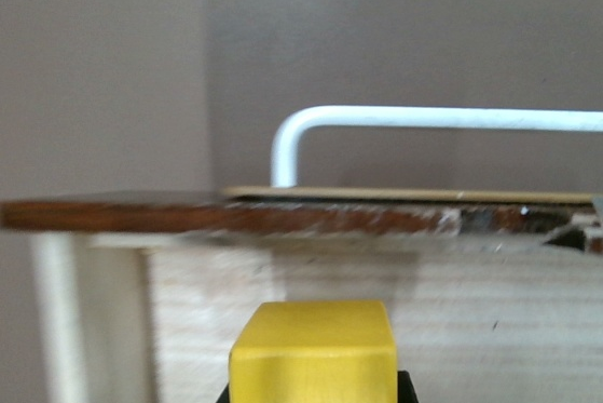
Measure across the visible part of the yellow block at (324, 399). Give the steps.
True span ≈ 4.7 cm
Edges: (231, 399), (396, 399)
Apparent span = 396 - 231 = 165 px
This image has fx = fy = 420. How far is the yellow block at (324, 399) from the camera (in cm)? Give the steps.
Distance from the camera = focal length · true span / apparent span = 420 · 4.7 / 165 = 12.0 cm
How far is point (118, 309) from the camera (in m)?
0.177
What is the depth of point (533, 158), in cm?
29.6
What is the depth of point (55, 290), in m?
0.146
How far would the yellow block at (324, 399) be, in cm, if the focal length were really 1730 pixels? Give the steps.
Distance from the camera = focal length · true span / apparent span = 1730 · 4.7 / 165 = 49.3 cm
